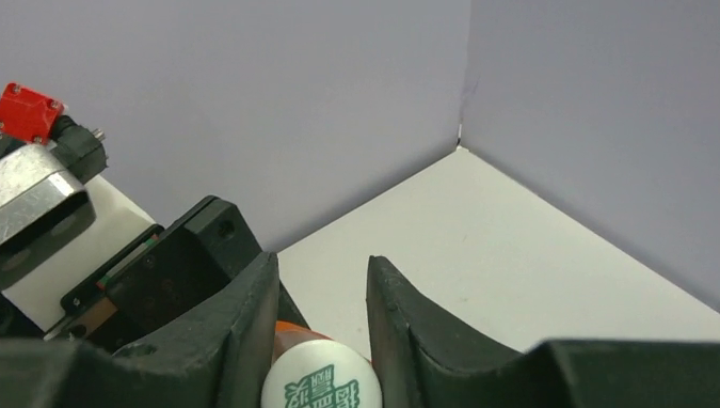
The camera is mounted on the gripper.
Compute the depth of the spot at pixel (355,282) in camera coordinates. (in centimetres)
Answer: I'd say 81 cm.
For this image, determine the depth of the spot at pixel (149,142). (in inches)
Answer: Maybe 23 in.
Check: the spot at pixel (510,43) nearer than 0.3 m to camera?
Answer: no
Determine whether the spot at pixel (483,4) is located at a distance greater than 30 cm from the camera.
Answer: yes
